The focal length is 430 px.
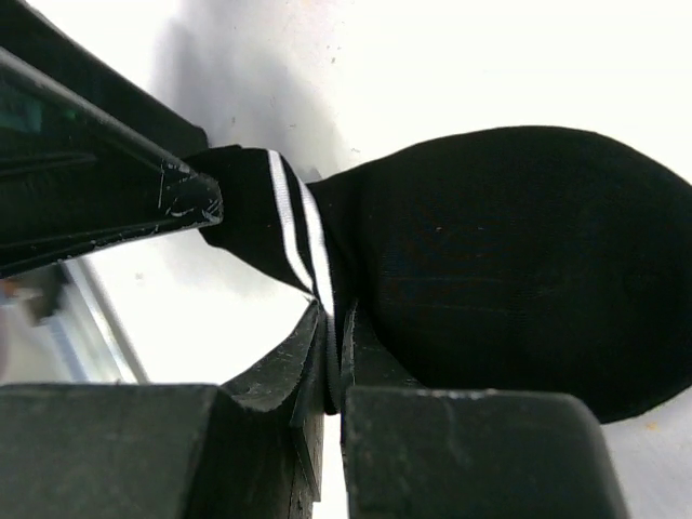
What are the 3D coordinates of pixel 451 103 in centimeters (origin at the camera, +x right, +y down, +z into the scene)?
(2.8, -4.4, 12.2)

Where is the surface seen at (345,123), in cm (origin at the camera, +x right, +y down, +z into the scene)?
(-0.3, -4.5, 14.4)

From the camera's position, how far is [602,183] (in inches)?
3.94

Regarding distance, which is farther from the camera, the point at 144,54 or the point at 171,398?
the point at 144,54

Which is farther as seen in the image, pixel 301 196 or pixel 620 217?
pixel 301 196

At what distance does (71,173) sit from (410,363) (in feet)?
0.354

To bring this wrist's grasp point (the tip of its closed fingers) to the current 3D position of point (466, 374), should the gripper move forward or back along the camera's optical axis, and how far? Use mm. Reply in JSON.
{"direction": "back", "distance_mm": 24}

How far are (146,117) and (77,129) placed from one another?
7.4cm

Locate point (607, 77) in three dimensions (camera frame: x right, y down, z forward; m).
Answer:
(0.059, -0.042, 0.099)

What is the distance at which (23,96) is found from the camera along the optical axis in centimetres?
9.6

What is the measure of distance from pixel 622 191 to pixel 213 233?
0.130 m

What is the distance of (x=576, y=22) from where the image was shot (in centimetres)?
10.1

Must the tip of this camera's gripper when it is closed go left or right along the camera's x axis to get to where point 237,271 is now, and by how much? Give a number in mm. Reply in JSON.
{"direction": "left", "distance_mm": 47}

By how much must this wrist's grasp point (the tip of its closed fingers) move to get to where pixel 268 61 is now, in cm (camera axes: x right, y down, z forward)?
(-2.7, -9.3, 1.1)

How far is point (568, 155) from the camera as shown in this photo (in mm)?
104

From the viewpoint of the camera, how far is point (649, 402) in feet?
0.333

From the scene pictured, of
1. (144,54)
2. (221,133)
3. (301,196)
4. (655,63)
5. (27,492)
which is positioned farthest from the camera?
(144,54)

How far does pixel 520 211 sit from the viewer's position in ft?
0.366

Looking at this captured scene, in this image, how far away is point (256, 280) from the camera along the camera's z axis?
0.604 feet

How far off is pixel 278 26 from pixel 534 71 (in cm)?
9.5

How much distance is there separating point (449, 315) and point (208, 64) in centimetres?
14.6

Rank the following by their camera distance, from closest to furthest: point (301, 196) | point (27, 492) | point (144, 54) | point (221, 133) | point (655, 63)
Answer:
point (27, 492)
point (655, 63)
point (301, 196)
point (221, 133)
point (144, 54)

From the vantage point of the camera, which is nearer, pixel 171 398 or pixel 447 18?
pixel 171 398

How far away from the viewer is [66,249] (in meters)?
0.111

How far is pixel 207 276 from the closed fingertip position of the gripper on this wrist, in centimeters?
8.7

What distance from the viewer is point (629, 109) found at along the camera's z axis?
0.097 metres

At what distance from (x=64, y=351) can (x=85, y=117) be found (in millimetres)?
295
